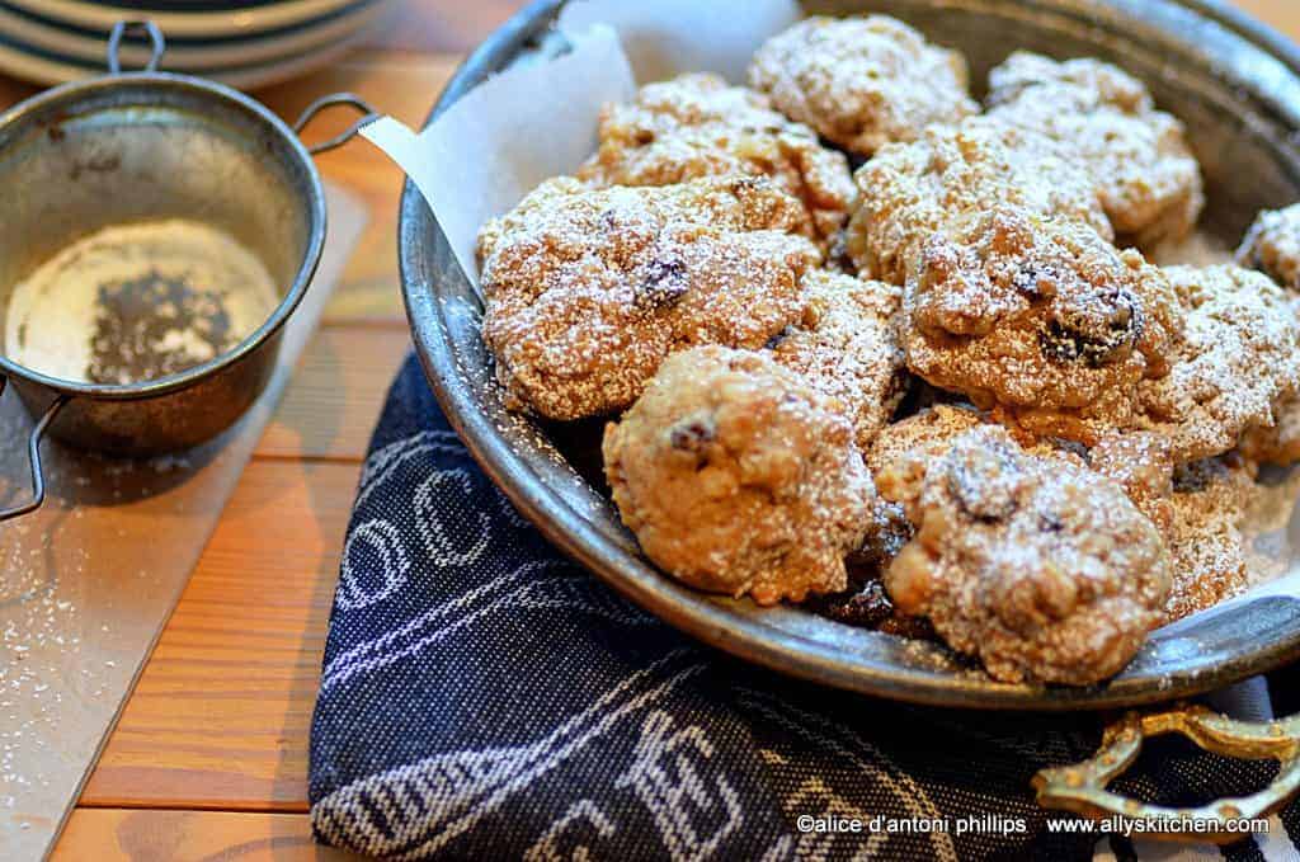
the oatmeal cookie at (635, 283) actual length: 0.068 m.
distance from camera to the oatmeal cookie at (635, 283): 0.336 m.
